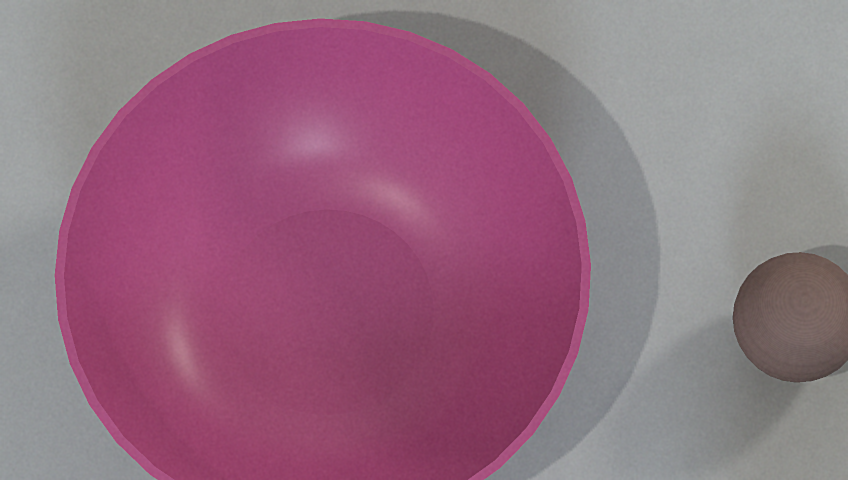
Depth reading at the bowl located at (323, 263)? (in m)

1.110

Depth reading at point (466, 122)? (in m)

1.094

Depth reading at the ball located at (794, 317)? (in m)

1.065

Depth reading at point (315, 81)? (in m)

1.100

Depth reading at point (72, 357)? (in m)

1.049

Depth reading at point (296, 118)? (in m)

1.107

